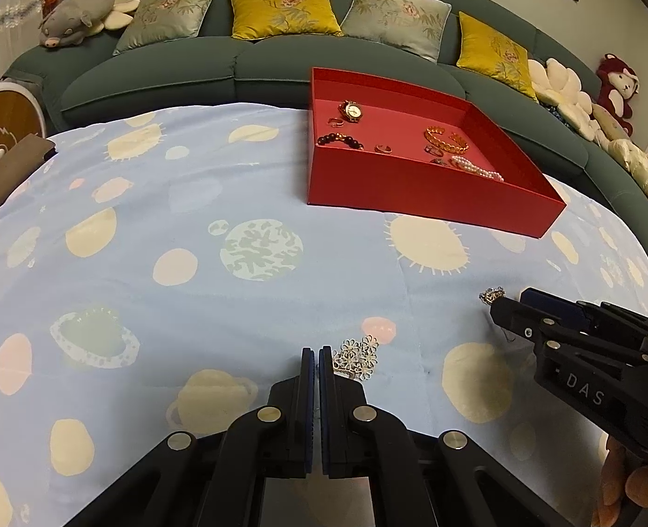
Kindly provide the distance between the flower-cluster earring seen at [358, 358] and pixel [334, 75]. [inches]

Best guess: 13.8 inches.

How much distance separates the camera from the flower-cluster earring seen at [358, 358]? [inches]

Close to 5.5 inches.

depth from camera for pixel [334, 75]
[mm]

About 325 millimeters.

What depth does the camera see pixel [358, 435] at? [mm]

Its depth is about 71 millimeters.

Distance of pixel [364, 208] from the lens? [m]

Close to 0.211 meters.

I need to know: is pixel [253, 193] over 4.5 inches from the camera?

yes

